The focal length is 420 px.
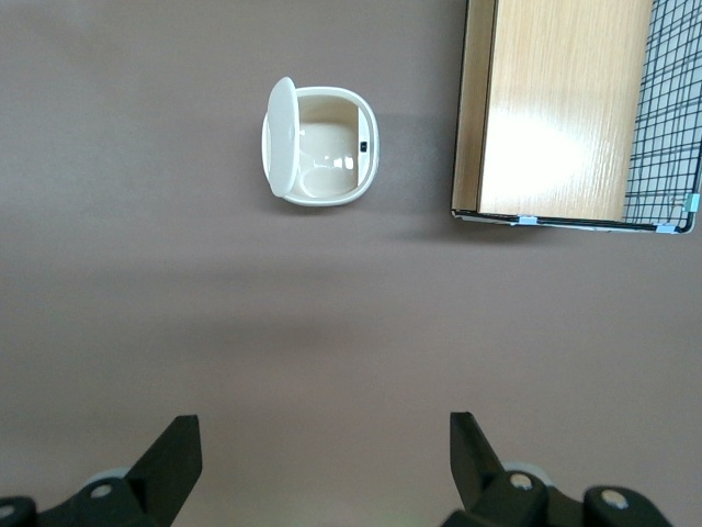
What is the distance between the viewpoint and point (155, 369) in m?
0.660

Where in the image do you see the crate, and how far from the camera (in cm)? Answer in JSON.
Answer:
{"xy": [564, 111], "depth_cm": 43.6}

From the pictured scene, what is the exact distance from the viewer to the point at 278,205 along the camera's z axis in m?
0.619

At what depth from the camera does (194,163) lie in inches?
24.14

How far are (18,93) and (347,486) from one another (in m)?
0.773

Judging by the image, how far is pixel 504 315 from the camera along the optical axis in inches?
24.99

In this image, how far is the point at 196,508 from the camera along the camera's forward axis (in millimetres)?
693

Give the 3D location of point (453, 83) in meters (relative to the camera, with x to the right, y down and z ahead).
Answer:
(0.137, -0.252, 0.588)

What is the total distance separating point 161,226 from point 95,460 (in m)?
0.405

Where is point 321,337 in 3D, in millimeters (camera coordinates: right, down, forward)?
(-52, 112, 646)

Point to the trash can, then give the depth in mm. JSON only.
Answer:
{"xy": [321, 147], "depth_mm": 600}

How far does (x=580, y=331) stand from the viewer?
25.02 inches

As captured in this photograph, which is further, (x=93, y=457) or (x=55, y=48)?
(x=93, y=457)

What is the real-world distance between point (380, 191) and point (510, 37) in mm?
255

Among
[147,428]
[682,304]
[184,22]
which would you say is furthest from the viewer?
[147,428]

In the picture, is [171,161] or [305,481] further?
[305,481]

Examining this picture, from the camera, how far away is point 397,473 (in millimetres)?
676

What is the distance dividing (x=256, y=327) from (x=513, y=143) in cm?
44.0

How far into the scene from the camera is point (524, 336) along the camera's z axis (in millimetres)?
639
